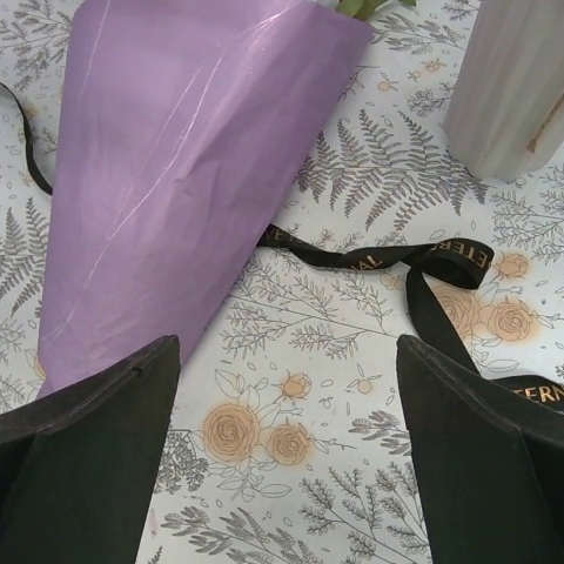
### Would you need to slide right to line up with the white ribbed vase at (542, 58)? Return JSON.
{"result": true}

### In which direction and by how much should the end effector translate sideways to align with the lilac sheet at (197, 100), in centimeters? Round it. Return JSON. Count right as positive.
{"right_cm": -5}

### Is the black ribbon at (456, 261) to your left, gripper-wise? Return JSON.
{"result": false}

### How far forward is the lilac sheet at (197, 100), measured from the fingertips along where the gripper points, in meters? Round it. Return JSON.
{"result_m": 0.16}

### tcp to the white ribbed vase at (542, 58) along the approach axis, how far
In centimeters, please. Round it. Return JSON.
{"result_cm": 14}

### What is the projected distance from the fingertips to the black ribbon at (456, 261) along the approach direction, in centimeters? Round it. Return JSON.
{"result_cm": 12}

